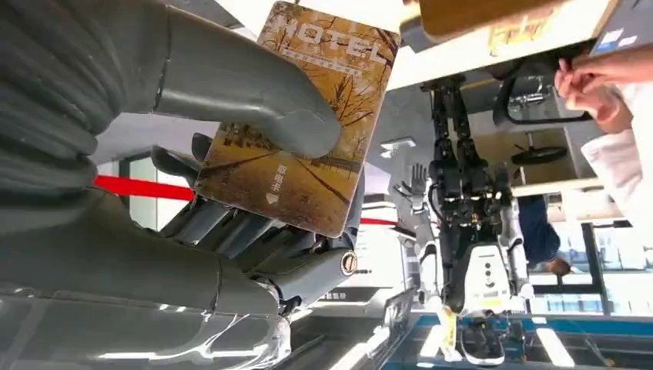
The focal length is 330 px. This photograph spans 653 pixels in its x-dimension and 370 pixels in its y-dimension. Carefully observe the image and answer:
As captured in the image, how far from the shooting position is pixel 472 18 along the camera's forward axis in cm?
15.6

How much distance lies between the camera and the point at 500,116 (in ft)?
3.029

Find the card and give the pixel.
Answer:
[300, 180]
